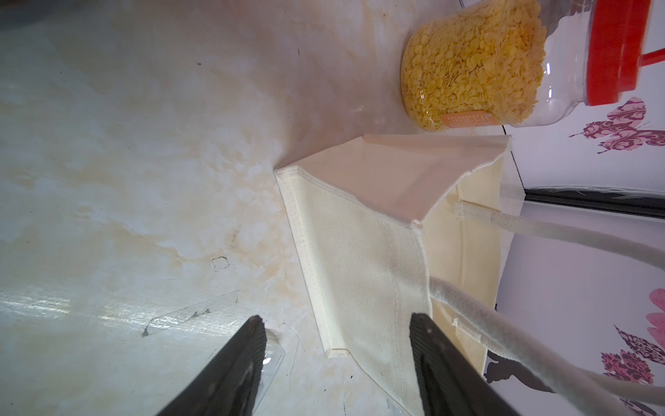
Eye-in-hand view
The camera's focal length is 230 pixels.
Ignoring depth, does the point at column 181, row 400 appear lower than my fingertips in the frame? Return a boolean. True.
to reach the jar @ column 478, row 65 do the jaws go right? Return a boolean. true
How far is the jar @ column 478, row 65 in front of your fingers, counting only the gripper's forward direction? 21.0 centimetres ahead.
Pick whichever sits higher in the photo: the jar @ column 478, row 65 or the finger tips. The jar @ column 478, row 65 is higher in the photo.
